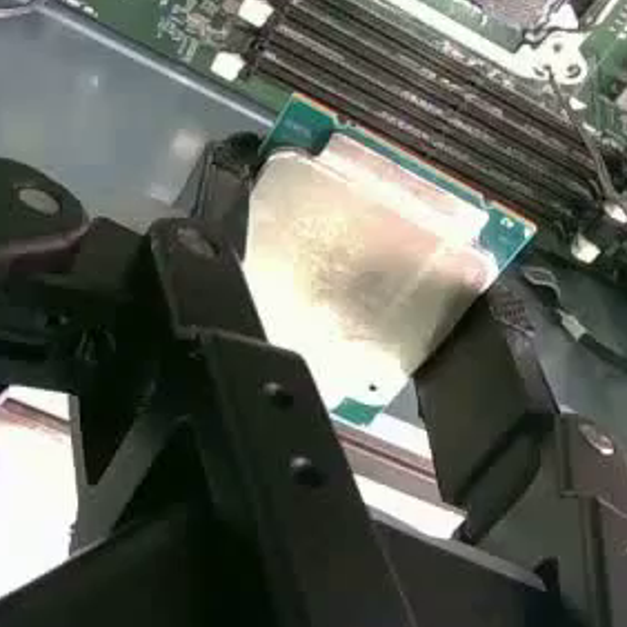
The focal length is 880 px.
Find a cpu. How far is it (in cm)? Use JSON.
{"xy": [350, 241], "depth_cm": 14.8}
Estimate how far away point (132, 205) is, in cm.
23.0
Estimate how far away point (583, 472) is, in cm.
11.3
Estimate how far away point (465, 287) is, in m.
0.152
